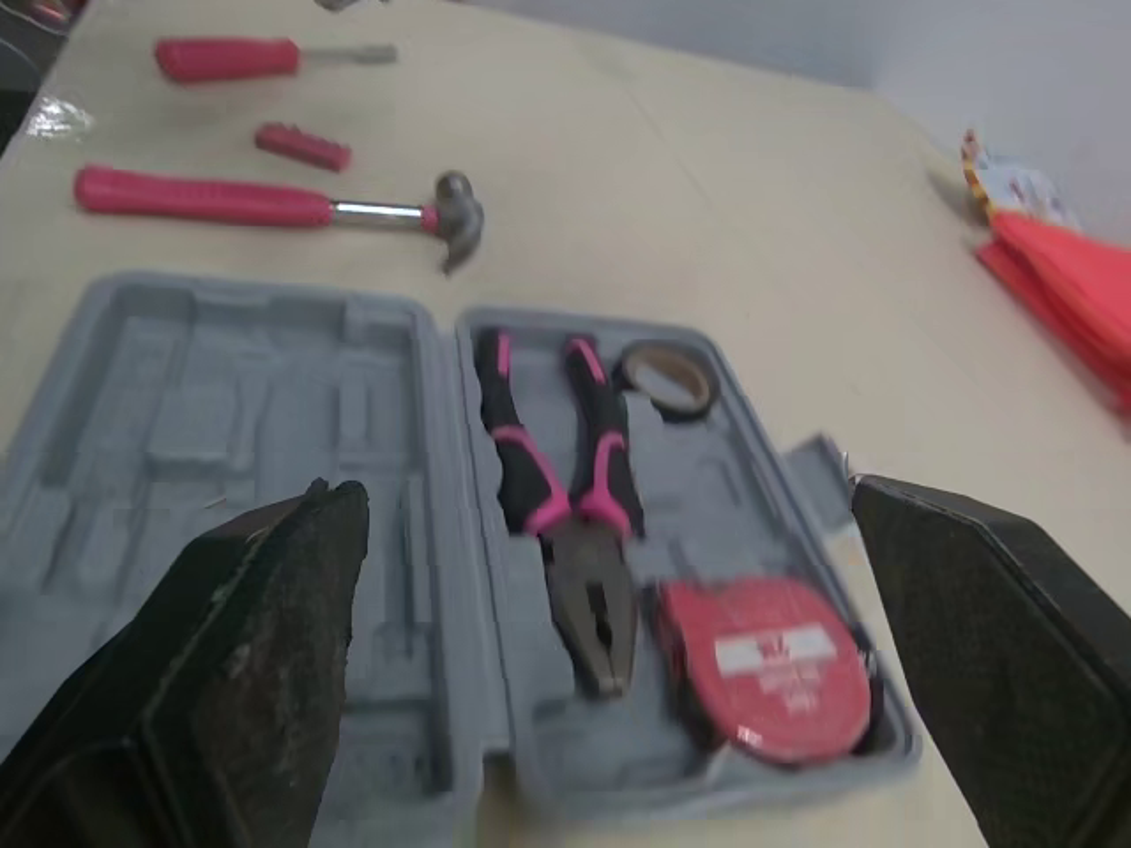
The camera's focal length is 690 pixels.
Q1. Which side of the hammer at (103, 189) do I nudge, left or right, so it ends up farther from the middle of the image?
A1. right

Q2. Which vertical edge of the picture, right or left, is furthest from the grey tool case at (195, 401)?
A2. right

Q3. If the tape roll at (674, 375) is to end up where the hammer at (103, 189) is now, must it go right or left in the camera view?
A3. left

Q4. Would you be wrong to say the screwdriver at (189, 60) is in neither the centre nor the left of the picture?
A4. yes

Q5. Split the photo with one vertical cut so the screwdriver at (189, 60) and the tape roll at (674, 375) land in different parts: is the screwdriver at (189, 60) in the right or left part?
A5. left

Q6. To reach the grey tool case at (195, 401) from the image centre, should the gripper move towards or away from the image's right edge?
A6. away from

